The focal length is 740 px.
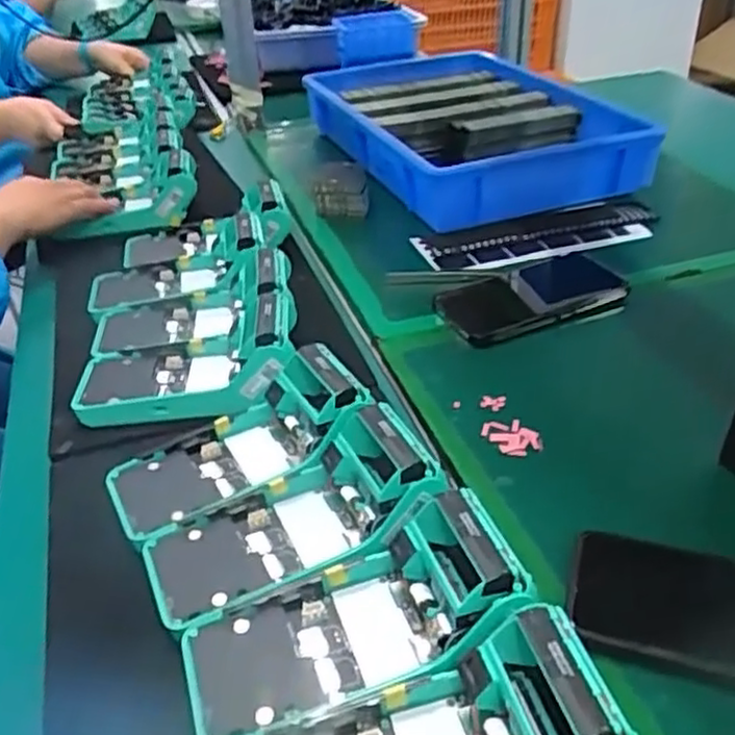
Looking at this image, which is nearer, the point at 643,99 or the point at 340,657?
the point at 340,657

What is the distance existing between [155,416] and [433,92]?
658mm

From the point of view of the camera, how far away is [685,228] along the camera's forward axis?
75.4cm

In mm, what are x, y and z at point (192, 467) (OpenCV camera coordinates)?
(-120, 69, 504)

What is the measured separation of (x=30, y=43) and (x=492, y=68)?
865 millimetres

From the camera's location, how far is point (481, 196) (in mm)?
789

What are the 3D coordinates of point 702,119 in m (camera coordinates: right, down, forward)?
(0.573, -0.425, 1.264)

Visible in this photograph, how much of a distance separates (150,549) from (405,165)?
0.497 meters

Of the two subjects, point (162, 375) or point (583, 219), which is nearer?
point (162, 375)

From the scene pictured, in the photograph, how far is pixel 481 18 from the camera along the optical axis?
2500 mm

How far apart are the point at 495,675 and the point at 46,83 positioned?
1.498 meters

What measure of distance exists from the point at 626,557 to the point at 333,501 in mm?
176

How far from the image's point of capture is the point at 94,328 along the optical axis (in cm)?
65.1

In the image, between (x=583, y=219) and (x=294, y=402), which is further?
(x=583, y=219)

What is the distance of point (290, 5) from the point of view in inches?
61.53

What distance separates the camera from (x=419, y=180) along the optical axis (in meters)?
0.794

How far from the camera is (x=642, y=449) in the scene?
515 millimetres

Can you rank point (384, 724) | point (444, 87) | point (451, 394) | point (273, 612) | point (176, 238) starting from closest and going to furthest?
point (384, 724) → point (273, 612) → point (451, 394) → point (176, 238) → point (444, 87)

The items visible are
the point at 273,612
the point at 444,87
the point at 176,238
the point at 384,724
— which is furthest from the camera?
the point at 444,87

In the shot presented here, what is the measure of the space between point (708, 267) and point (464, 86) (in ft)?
1.523

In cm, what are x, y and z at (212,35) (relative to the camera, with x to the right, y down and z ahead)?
(-38.0, -81.4, 181.1)

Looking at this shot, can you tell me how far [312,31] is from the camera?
148.2 centimetres

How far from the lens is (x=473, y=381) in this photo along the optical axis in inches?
22.63
